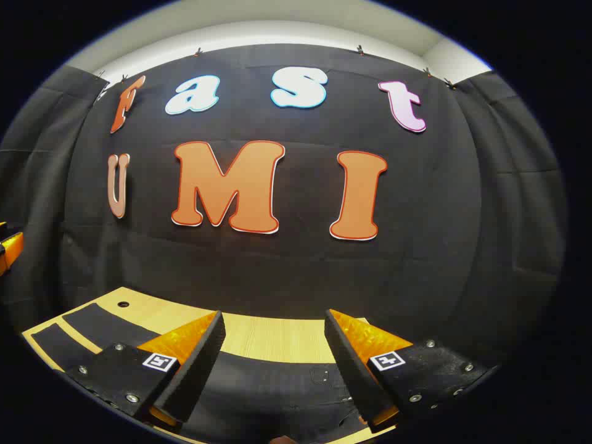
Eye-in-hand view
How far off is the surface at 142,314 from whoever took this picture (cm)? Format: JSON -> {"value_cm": 49.5}
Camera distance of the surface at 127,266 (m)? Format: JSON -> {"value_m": 0.601}
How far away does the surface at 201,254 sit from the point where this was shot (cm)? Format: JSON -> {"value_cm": 59.9}
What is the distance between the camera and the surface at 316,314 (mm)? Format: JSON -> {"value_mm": 685}
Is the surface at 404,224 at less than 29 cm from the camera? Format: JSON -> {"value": false}
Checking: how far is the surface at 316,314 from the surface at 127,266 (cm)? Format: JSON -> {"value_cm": 82.2}
